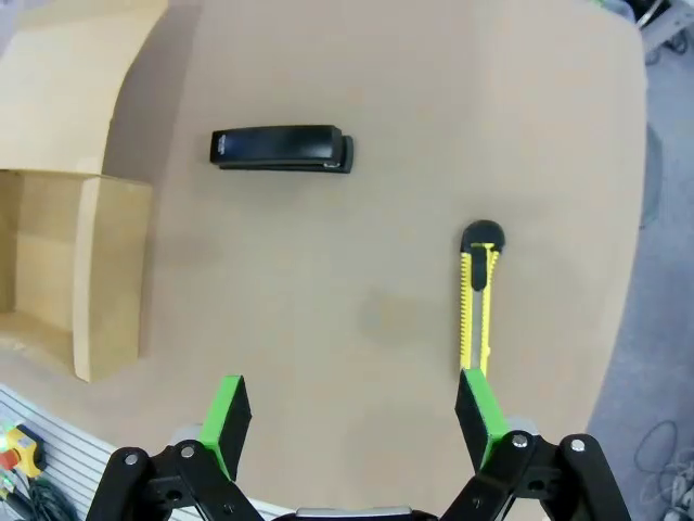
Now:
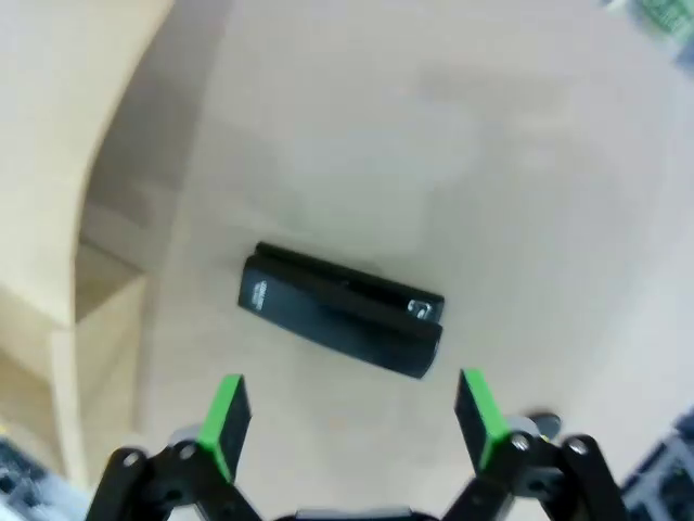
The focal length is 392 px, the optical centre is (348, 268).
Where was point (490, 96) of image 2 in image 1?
[346, 18]
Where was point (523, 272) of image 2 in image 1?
[402, 106]
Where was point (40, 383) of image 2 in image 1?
[61, 329]
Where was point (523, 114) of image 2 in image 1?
[368, 21]
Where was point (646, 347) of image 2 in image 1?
[546, 149]
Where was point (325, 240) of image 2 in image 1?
[267, 120]
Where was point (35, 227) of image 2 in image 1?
[89, 114]
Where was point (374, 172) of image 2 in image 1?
[289, 74]
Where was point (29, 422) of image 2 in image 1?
[46, 344]
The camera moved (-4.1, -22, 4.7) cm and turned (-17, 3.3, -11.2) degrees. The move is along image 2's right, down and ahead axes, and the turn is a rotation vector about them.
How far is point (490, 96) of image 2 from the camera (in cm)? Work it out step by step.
Same point in image 1: (346, 18)
Lens distortion: too large to triangulate
Depth by eye ≈ 18.9 cm
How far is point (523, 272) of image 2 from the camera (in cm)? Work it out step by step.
Same point in image 1: (402, 106)
Lens distortion: too large to triangulate
Depth by eye ≈ 22.3 cm
